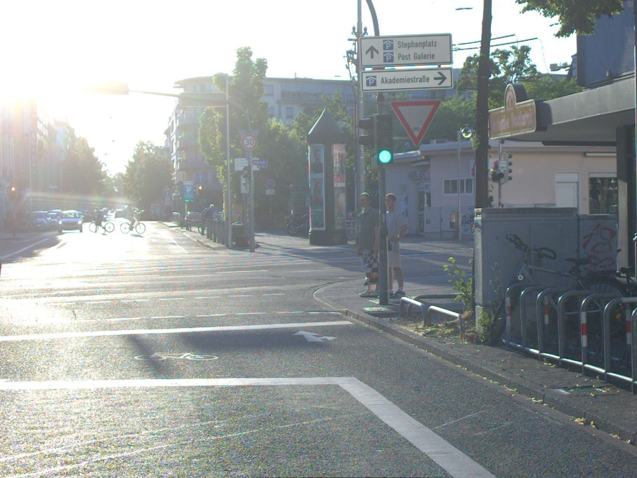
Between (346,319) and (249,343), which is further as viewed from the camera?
(346,319)

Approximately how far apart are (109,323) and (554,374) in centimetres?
840

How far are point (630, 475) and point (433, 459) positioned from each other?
124 centimetres

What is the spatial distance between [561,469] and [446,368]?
5418mm

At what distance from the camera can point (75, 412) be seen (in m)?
10.6

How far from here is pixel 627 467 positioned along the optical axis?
845cm

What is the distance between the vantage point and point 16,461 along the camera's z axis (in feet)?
27.9

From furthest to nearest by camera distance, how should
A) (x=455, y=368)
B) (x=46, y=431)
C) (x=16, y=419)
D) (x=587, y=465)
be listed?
(x=455, y=368) → (x=16, y=419) → (x=46, y=431) → (x=587, y=465)

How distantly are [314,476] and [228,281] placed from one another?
2148cm

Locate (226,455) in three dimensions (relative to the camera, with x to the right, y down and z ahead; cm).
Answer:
(-59, 137, 867)

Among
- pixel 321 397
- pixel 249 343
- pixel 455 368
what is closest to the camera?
pixel 321 397

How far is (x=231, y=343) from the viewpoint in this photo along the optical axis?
16.1 metres

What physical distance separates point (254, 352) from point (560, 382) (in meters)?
4.33

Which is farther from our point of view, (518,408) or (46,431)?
(518,408)

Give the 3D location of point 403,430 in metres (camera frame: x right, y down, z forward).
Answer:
(0.62, 1.38, 9.91)

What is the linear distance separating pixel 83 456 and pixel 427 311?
1199 cm

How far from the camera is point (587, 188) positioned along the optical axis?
192ft

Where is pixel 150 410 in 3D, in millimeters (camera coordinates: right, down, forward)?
(-1317, 1333, 10719)

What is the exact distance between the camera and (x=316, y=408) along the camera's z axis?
1087 centimetres

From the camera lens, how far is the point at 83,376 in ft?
42.6

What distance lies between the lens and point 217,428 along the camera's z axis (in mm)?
9842

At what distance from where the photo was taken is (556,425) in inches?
393

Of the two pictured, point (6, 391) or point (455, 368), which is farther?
point (455, 368)
